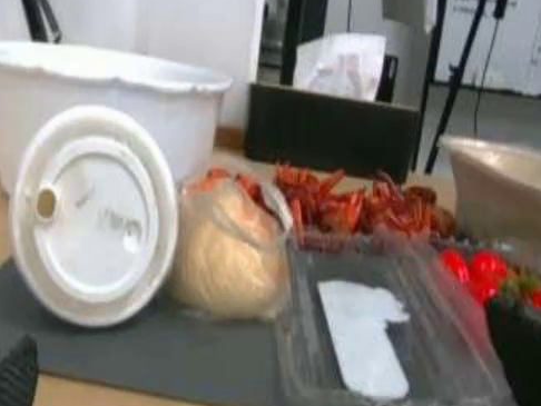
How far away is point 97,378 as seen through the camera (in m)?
0.238

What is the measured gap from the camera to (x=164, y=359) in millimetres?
265

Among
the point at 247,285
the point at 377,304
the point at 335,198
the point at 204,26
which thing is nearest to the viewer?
the point at 247,285

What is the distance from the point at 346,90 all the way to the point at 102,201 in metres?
0.551

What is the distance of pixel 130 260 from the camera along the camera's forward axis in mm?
270

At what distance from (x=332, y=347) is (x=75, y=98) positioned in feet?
0.721

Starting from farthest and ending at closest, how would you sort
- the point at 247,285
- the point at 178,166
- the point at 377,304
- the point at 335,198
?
the point at 335,198, the point at 178,166, the point at 377,304, the point at 247,285

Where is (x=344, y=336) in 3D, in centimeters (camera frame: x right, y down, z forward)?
(4.3, 5.9, 31.6)

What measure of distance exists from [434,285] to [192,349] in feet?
0.540

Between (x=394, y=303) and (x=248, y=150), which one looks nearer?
(x=394, y=303)

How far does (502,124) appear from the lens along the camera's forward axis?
9.824 ft

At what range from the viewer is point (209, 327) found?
30.2 cm

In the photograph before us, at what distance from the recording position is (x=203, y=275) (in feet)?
0.990

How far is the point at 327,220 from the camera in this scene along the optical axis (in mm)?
451

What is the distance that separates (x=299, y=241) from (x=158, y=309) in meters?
0.147

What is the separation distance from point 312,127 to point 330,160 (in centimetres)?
4.2

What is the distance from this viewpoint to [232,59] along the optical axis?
2.570 feet

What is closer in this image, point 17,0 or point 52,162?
point 52,162

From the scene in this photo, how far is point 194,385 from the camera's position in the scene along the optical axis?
250 mm

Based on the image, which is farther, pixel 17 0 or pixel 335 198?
pixel 17 0

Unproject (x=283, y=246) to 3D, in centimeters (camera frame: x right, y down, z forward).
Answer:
(0.8, 2.1, 33.1)

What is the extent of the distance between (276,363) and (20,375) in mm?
193

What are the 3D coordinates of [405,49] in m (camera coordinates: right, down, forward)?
(0.654, -0.547, 2.798)
